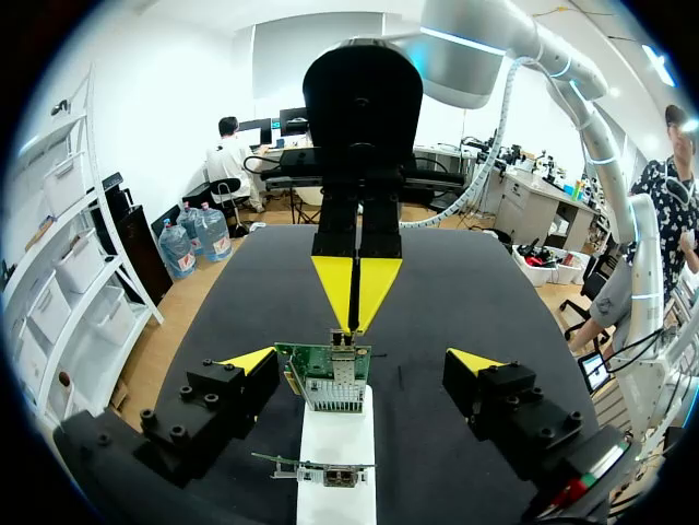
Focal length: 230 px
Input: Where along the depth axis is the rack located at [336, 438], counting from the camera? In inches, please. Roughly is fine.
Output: Somewhere near 8 in.
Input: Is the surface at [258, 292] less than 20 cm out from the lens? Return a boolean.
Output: False
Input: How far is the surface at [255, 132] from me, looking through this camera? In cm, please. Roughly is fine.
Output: It's 225 cm away.
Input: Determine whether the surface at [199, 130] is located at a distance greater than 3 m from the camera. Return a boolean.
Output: False
